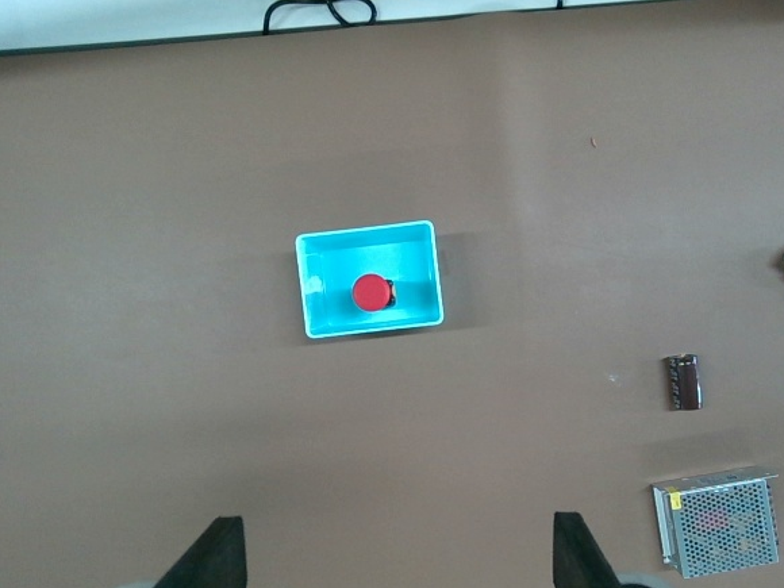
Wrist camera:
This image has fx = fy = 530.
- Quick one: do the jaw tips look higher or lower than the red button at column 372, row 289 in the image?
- Lower.
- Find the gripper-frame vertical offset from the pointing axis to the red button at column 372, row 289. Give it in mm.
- 69 mm up.
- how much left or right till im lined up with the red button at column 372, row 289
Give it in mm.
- 55 mm left.
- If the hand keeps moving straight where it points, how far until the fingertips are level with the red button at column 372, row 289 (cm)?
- 38.3 cm.
